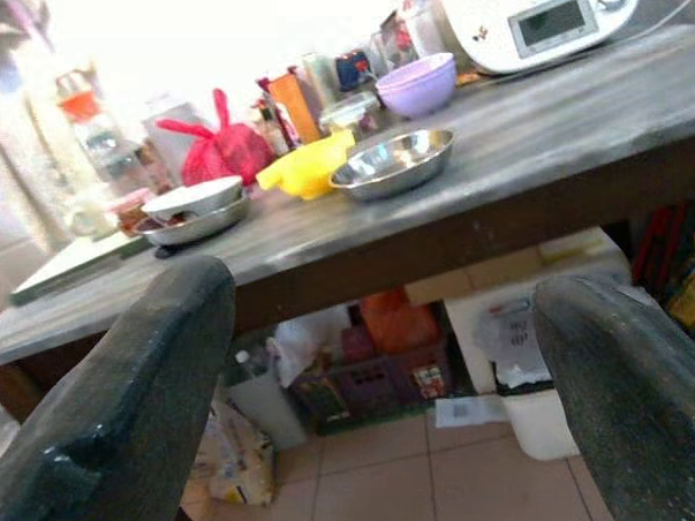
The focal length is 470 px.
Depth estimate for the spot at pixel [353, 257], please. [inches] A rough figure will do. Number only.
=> 20
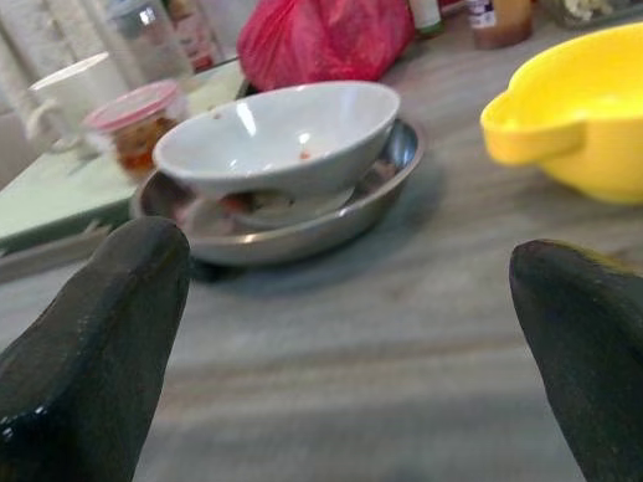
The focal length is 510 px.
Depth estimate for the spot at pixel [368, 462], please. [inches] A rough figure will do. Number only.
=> 7
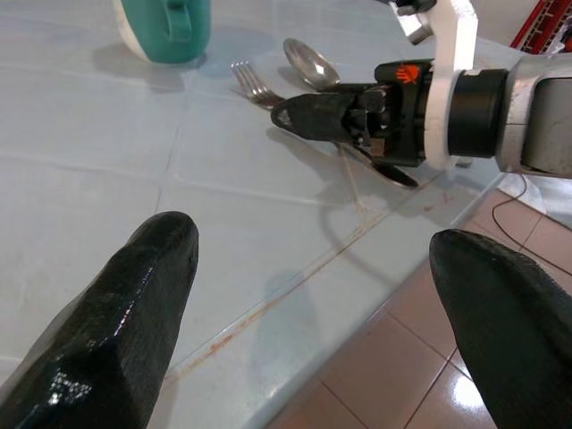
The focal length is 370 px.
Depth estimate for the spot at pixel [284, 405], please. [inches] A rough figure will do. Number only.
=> 5
